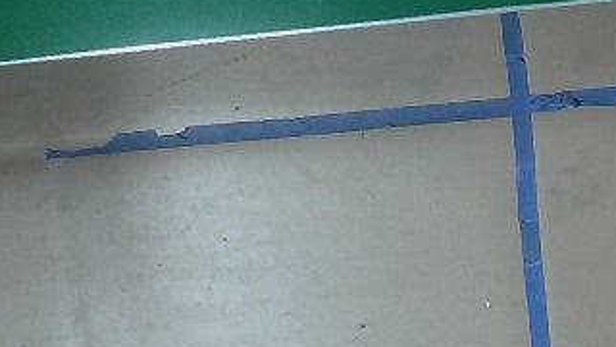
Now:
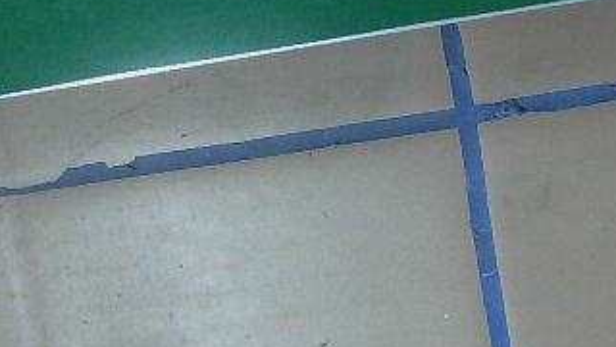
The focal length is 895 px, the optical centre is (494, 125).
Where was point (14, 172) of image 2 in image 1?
[63, 135]
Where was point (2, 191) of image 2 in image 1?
[50, 154]
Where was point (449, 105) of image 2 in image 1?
[505, 93]
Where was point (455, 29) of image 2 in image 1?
[515, 18]
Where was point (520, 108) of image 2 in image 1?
[575, 101]
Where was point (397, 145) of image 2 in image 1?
[450, 131]
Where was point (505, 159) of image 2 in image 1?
[556, 150]
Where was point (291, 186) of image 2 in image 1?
[341, 165]
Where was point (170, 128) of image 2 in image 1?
[223, 100]
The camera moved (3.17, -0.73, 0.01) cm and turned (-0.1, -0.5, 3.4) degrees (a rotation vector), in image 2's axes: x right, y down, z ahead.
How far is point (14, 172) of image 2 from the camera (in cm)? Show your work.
In image 1: (63, 135)
Lens distortion: small
Without the rotation = (63, 135) rotated by (0.1, 0.5, -3.4) degrees = (74, 159)
Disparity in x = 74 - 14 = 60 px
Pixels from centre = 74 - 494 = -420 px
Depth = (focal length * move right - pixels from centre * move ahead) / disparity = (895 * 3.17 - (-420) * 0.01) / 60 = (2837.15 - (-4.2)) / 60 = 2841.35 / 60 = 47.4 cm
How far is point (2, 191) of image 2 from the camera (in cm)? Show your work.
In image 1: (50, 154)
Lens distortion: small
Without the rotation = (50, 154) rotated by (0.1, 0.5, -3.4) degrees = (62, 178)
Disparity in x = 62 - 2 = 60 px
Pixels from centre = 62 - 494 = -432 px
Depth = (focal length * move right - pixels from centre * move ahead) / disparity = (895 * 3.17 - (-432) * 0.01) / 60 = (2837.15 - (-4.32)) / 60 = 2841.47 / 60 = 47.4 cm
